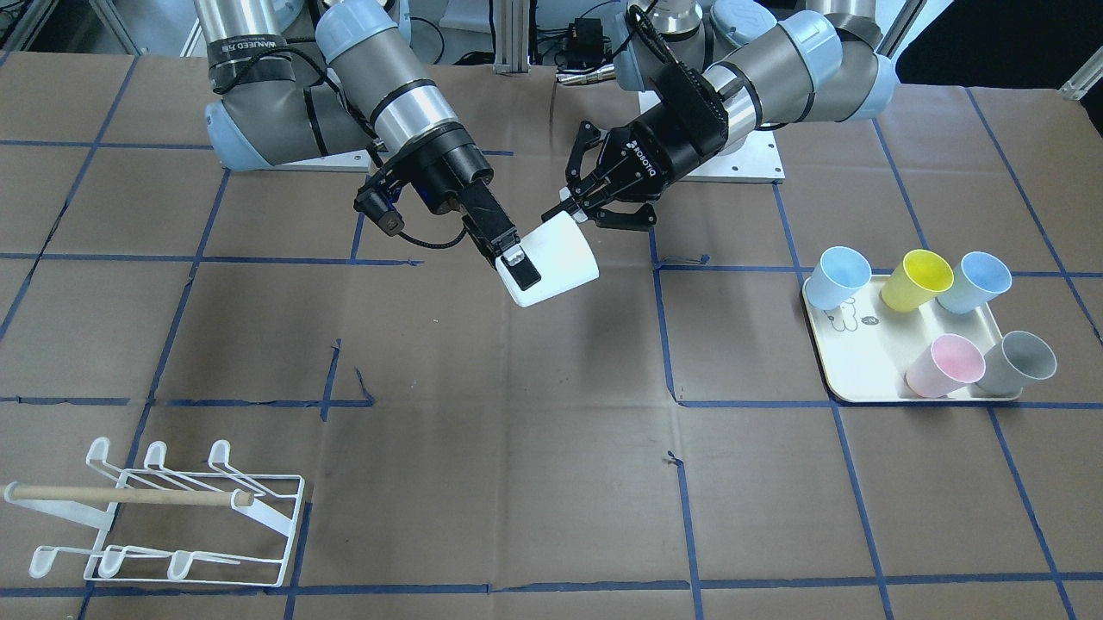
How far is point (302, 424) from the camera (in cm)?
82.8
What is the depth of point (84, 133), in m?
1.072
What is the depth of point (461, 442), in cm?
82.4
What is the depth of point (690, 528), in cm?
77.9
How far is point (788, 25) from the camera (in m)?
0.583
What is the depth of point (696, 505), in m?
0.798
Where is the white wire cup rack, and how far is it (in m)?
(254, 543), 0.746 m
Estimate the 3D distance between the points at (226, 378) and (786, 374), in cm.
81.7
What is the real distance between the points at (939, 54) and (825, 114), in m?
2.042
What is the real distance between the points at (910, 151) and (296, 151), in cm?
109.0
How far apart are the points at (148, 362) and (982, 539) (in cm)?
117.0
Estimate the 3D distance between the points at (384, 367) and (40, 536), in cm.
45.5
